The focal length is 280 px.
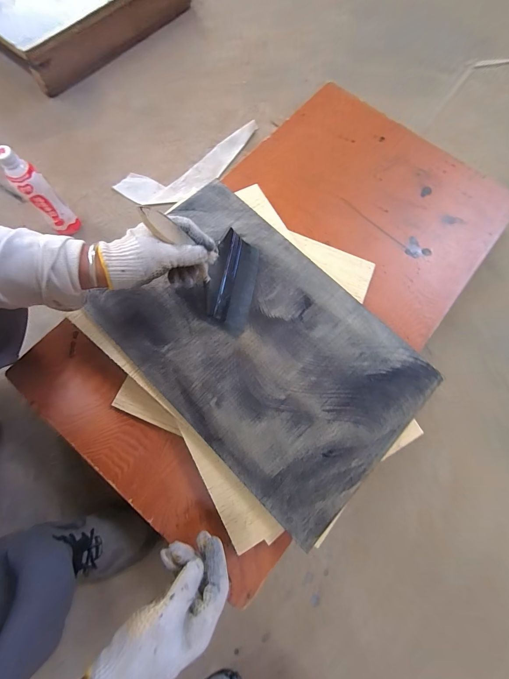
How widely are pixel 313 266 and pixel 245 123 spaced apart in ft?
1.912

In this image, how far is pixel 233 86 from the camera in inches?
32.95

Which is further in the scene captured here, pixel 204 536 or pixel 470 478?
pixel 470 478

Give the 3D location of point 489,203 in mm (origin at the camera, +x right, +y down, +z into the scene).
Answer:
(536, -310, 631)

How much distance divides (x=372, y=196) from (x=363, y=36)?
2.489ft

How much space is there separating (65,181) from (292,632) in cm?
110.3

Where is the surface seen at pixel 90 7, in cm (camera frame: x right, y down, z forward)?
(-44.8, -90.9, 75.9)

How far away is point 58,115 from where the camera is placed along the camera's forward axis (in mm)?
765

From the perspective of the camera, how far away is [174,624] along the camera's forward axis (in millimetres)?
283

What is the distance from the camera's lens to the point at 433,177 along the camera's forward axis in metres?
0.642

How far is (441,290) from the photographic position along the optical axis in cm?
56.7

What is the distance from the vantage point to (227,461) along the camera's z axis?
1.397 ft

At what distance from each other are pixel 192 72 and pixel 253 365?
3.203 feet

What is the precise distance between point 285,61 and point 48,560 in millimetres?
1334

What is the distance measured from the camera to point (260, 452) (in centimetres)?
43.2

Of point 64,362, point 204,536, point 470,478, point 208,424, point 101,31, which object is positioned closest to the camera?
point 204,536

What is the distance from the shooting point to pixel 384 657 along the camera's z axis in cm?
47.9

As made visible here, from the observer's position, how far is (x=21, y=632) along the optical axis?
0.274m

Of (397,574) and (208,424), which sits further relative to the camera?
(397,574)

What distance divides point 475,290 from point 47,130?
3.890ft

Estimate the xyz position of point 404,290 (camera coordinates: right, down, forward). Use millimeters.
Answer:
(305, -101, 566)

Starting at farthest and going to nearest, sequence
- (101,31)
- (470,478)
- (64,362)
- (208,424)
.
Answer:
(101,31) → (470,478) → (64,362) → (208,424)

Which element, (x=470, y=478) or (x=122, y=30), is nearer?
(x=470, y=478)
